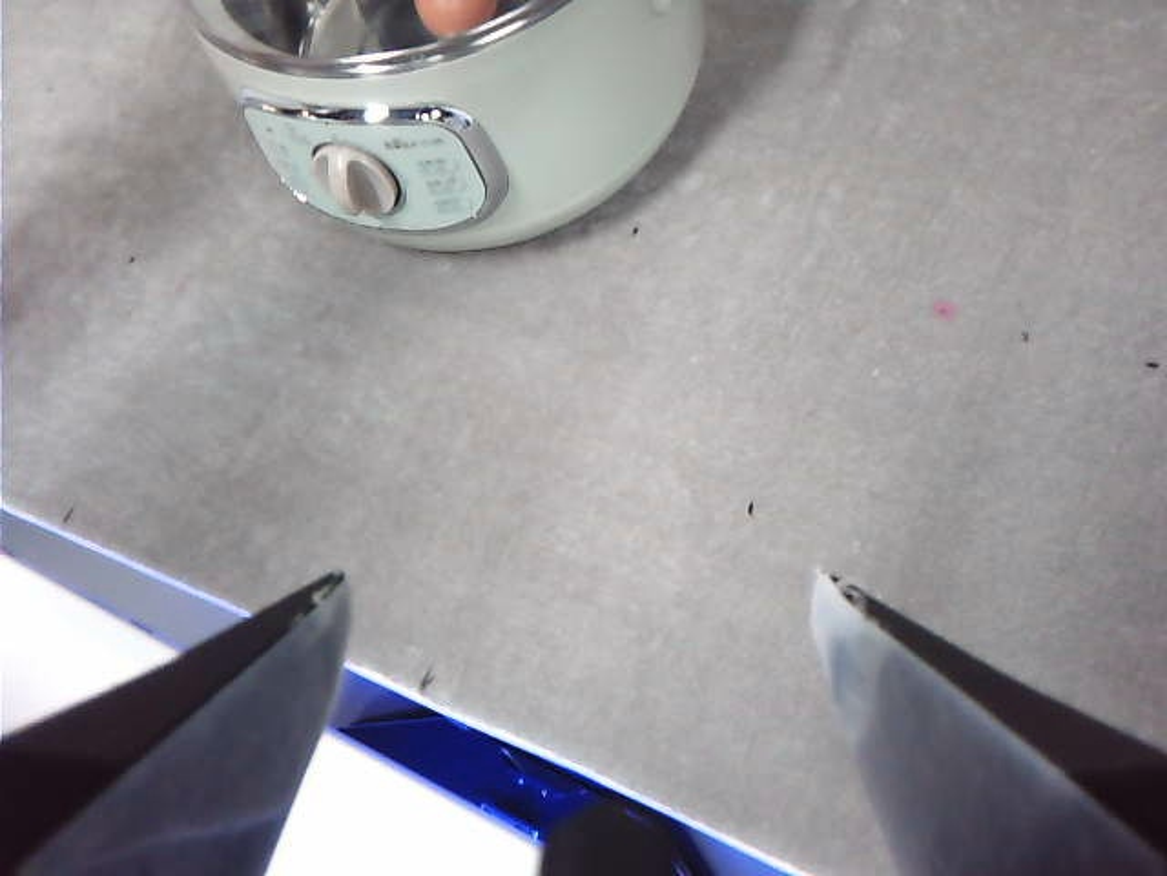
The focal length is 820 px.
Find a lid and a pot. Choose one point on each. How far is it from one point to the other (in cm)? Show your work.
Lid: at (340, 28), depth ≈ 43.6 cm
Pot: at (531, 130), depth ≈ 35.6 cm
Gap across the image ≈ 13.6 cm
Depth gap = 43.6 − 35.6 = 8.0 cm
Distance = √(gap across the image² + depth gap²) = √(13.6² + 8.0²) = 15.8 cm
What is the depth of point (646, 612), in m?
0.355
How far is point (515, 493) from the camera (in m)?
0.387
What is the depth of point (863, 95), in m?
0.441
